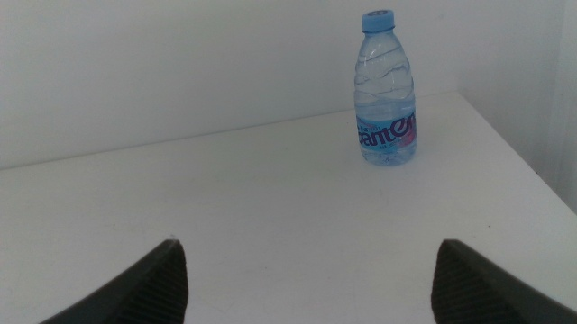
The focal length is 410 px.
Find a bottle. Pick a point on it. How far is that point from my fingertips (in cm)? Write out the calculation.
Where the fingertips would meet: at (307, 273), depth ≈ 11.9 cm
Bottle: at (383, 77), depth ≈ 42.4 cm
Ahead = object depth - fingertip depth = 42.4 - 11.9 = 30.5 cm
Right of the fingertips ≈ 9.8 cm
Down from the fingertips ≈ -12.2 cm
Straight-line distance = √(ahead² + right² + down²) = √(30.5² + 9.8² + (-12.2)²) = 34.3 cm
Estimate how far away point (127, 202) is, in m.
0.506
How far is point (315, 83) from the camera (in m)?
0.602
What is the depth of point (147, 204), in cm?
49.2
